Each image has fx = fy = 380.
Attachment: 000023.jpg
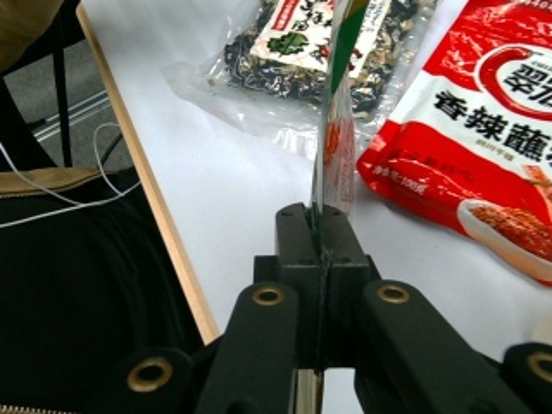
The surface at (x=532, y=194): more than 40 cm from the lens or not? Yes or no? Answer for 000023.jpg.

no

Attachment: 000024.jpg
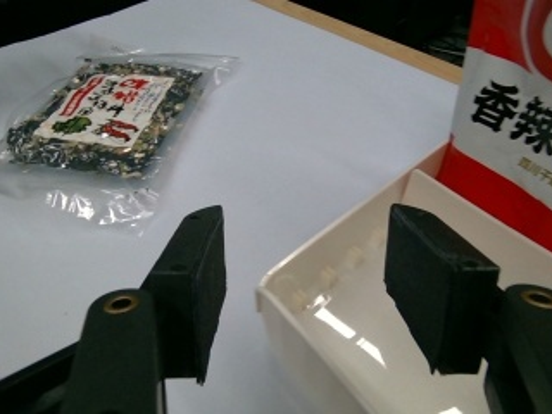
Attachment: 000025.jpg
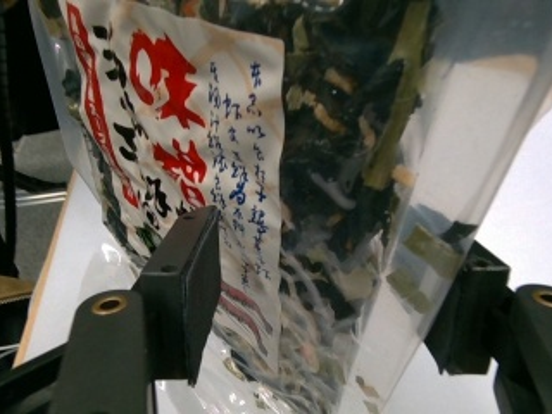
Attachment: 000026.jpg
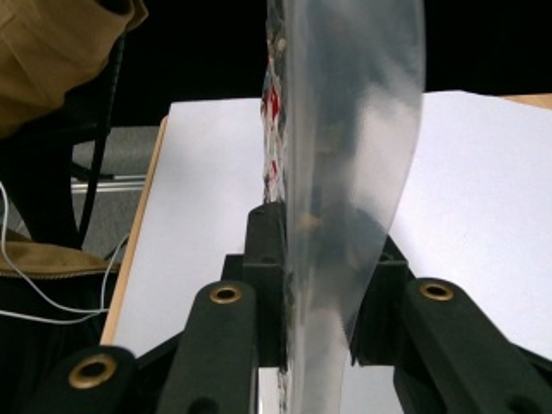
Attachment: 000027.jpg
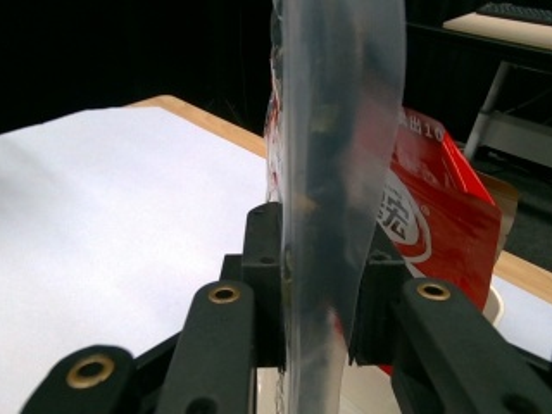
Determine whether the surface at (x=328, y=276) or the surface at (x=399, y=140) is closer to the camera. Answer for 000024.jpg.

surface at (x=328, y=276)

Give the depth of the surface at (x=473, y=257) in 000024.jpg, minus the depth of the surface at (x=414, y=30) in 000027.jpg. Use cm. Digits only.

-97.3

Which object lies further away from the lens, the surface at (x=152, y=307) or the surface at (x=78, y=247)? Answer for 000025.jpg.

surface at (x=78, y=247)

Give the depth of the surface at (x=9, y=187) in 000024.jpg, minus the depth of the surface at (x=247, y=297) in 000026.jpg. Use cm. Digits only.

25.0

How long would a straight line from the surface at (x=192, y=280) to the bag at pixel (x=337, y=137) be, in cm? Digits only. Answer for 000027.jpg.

33.8

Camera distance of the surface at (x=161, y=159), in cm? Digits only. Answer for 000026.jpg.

41.5

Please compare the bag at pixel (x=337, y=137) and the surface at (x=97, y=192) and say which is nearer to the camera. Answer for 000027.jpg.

bag at pixel (x=337, y=137)

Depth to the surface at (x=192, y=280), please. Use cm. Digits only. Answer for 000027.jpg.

37.2

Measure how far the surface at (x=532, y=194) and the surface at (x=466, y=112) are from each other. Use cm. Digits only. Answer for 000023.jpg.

7.7

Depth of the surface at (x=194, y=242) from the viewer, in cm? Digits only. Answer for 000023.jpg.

28.2

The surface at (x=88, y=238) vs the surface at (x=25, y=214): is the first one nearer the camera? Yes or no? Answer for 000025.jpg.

yes

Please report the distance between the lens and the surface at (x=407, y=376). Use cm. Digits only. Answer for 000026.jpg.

7.3

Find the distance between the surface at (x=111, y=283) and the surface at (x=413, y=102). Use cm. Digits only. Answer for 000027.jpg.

209.0

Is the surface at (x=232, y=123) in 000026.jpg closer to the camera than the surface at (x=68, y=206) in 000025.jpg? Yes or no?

no

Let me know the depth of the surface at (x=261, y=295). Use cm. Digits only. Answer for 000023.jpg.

7.3

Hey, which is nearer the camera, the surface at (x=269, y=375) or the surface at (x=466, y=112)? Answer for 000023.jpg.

surface at (x=269, y=375)

